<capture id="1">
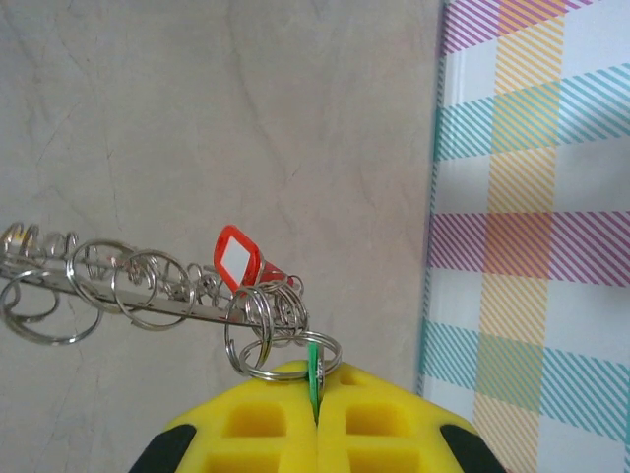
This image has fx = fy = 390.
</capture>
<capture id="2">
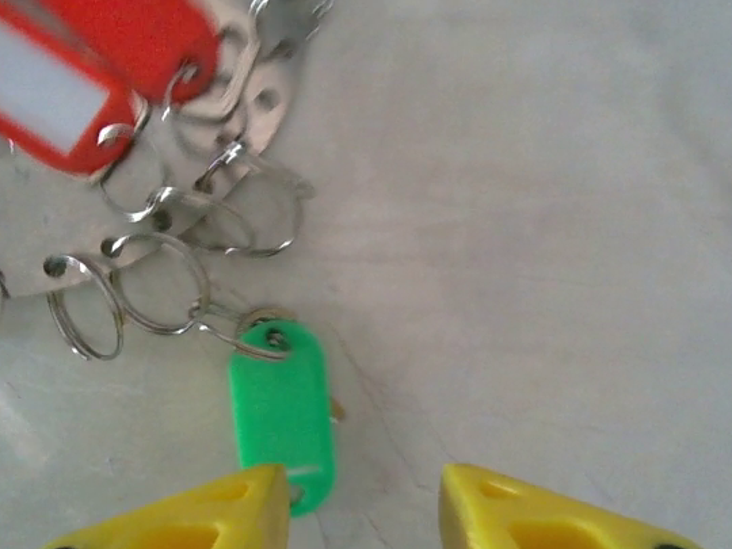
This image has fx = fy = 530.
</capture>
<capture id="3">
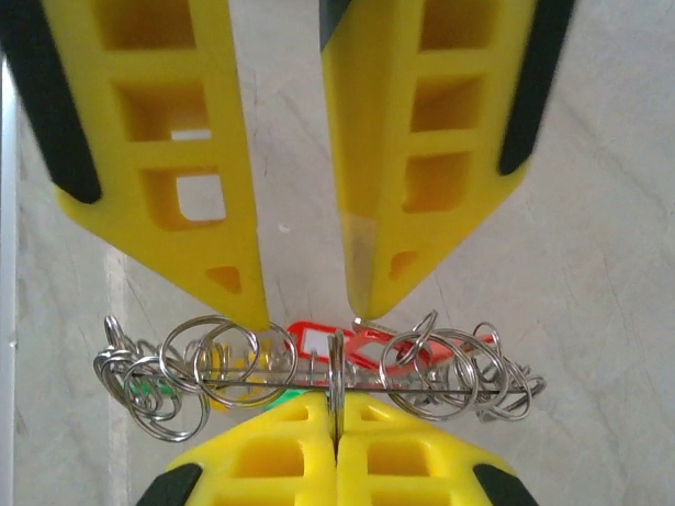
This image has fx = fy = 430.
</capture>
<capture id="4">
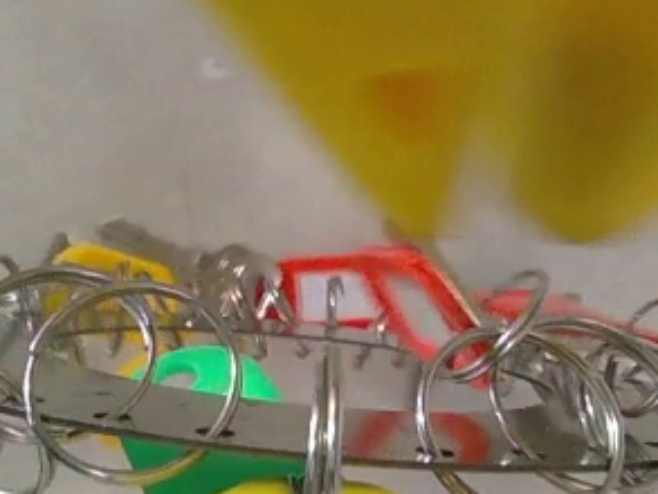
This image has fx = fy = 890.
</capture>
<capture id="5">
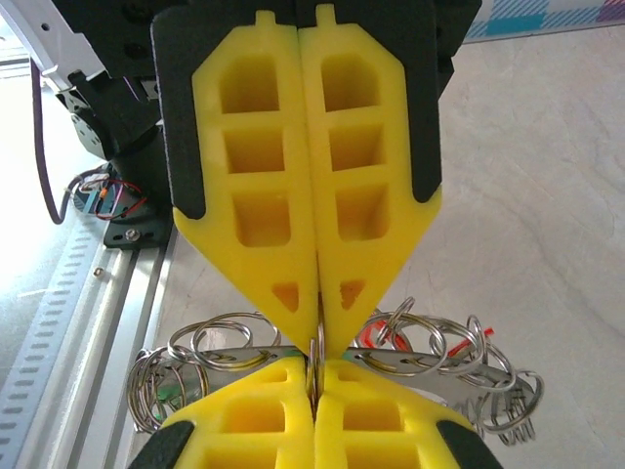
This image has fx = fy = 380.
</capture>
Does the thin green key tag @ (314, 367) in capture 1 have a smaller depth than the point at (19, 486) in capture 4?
yes
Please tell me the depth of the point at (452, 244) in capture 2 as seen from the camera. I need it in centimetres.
roughly 13.1 cm
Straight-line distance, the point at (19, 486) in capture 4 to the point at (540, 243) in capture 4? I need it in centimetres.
roughly 16.8 cm
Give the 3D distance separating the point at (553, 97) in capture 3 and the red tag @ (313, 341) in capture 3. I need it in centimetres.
roughly 24.8 cm
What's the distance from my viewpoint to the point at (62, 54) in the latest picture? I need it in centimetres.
roughly 31.0 cm
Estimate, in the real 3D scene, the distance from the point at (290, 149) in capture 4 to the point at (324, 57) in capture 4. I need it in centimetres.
roughly 21.0 cm
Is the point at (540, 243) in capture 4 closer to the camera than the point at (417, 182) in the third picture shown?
no
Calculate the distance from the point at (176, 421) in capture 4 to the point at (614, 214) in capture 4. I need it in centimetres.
roughly 5.0 cm
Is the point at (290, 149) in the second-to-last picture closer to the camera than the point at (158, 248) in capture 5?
yes
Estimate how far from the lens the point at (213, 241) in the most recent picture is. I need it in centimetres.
roughly 7.2 cm
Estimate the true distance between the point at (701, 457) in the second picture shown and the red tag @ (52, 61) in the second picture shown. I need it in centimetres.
roughly 19.5 cm
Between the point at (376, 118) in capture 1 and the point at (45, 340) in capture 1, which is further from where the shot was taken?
the point at (376, 118) in capture 1
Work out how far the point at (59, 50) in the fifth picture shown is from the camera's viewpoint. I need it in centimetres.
roughly 30.8 cm
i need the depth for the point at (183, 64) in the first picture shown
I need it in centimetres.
roughly 35.7 cm
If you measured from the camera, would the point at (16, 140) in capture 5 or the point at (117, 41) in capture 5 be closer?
the point at (117, 41) in capture 5
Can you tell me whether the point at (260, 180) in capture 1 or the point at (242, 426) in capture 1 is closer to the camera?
the point at (242, 426) in capture 1
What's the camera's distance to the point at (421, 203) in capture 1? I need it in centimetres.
roughly 59.6 cm
